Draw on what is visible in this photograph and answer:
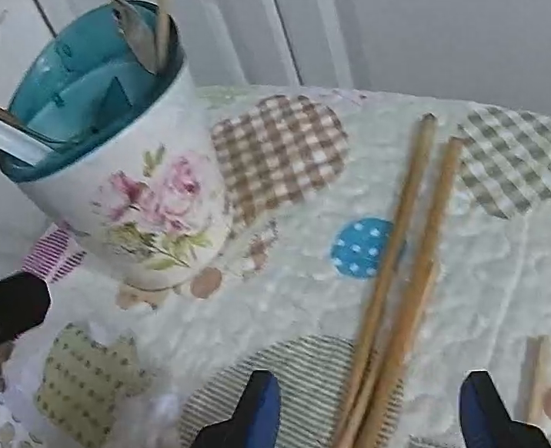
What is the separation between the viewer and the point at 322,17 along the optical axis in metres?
0.54

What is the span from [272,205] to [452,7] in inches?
12.85

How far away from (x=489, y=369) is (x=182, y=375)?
15.5 cm

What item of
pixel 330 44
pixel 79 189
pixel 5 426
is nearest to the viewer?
pixel 79 189

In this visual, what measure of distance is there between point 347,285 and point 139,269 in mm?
120

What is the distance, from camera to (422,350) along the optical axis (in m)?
0.21

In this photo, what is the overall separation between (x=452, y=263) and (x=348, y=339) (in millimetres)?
68

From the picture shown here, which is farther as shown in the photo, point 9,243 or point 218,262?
point 9,243

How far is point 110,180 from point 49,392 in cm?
14.9

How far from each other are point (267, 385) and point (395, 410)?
109 millimetres

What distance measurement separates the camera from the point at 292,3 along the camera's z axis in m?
0.54

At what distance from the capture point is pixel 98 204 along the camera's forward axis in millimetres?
221

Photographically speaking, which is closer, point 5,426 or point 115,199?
point 115,199

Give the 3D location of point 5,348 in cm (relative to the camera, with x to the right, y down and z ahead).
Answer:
(-20.6, 8.5, 30.5)

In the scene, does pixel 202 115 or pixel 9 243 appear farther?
pixel 9 243

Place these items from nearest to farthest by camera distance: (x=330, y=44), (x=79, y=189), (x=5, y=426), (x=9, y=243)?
(x=79, y=189) → (x=5, y=426) → (x=330, y=44) → (x=9, y=243)

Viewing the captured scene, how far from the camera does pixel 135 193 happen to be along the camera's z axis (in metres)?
0.23

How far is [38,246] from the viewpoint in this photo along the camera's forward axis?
1.211 ft

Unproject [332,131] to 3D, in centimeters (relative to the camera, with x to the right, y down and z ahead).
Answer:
(3.9, -6.6, 33.0)

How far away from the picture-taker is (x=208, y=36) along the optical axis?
0.63 m

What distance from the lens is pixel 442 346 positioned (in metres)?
0.21

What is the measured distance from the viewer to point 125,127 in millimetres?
203

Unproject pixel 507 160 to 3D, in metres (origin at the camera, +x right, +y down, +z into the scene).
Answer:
(0.140, -0.041, 0.265)
